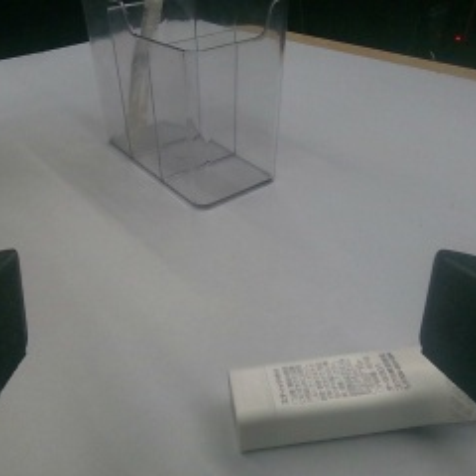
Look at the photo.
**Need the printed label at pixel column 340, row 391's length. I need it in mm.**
Approx. 39mm.

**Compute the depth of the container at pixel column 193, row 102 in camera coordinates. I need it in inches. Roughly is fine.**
Approx. 8in.

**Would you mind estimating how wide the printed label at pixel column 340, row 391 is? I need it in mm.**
Approx. 12mm.

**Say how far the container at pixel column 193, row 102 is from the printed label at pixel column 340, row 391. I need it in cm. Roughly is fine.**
Approx. 14cm.

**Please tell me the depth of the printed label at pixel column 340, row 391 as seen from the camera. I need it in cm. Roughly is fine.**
Approx. 13cm.

